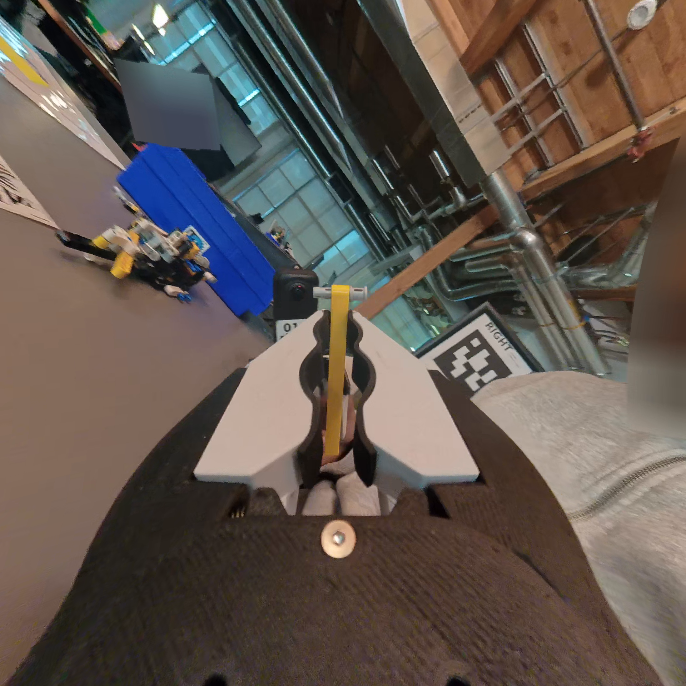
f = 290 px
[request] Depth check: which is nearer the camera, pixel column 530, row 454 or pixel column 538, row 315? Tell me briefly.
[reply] Pixel column 530, row 454 is closest.
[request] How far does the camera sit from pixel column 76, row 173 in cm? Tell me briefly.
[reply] The camera is 32.7 cm from pixel column 76, row 173.
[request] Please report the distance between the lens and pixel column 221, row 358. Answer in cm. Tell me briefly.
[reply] Somewhere near 32.8 cm.
